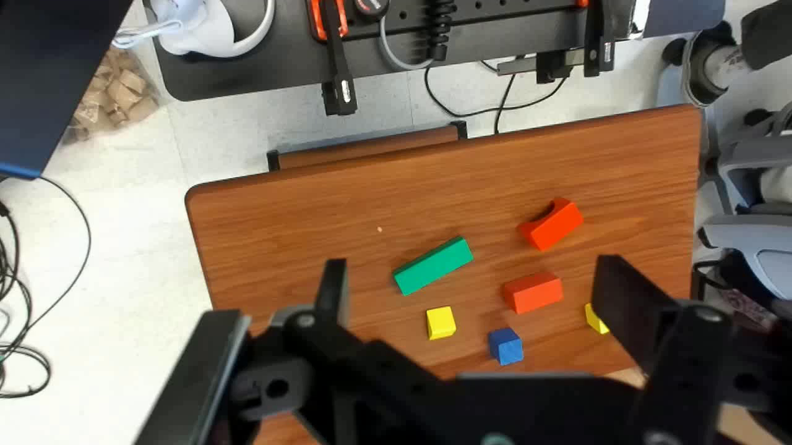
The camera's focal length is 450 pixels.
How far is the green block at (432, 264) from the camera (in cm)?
52.3
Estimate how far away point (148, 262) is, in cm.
119.5
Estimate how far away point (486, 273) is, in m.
0.556
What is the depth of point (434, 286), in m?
0.547
